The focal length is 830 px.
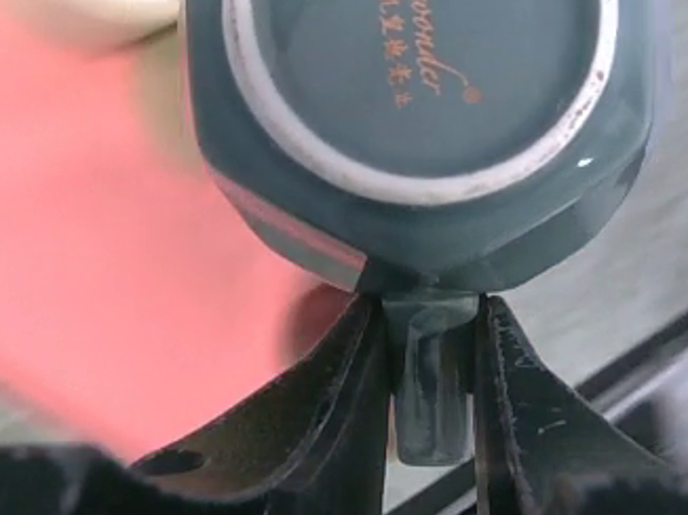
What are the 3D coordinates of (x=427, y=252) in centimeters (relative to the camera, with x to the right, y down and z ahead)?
(1.1, -0.1, 10.5)

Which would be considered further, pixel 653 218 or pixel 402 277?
pixel 653 218

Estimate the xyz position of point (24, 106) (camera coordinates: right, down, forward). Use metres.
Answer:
(-0.132, -0.063, 0.364)

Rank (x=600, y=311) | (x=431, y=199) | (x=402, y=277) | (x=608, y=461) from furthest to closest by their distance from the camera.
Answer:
1. (x=600, y=311)
2. (x=402, y=277)
3. (x=431, y=199)
4. (x=608, y=461)

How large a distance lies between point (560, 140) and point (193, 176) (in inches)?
12.85

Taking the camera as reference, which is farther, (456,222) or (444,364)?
(444,364)

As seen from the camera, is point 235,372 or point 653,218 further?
point 653,218

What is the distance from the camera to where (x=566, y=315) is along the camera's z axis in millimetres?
562

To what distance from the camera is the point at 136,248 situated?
0.394 m

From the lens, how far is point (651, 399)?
61.6 centimetres

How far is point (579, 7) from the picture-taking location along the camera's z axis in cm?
9.5

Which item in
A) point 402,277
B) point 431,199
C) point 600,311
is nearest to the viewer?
point 431,199

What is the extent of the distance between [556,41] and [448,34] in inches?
0.51

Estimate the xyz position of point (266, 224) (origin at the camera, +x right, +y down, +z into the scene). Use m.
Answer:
(-0.010, -0.004, 0.113)

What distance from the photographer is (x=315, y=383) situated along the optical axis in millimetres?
101

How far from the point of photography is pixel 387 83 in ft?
0.317

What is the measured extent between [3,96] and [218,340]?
146 millimetres

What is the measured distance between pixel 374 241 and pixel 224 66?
0.091ft

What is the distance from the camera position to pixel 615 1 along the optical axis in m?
0.096

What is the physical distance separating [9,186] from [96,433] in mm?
114

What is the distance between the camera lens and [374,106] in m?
0.097

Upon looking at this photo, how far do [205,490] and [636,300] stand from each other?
58.6 centimetres

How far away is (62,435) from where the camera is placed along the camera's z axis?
38.3 centimetres
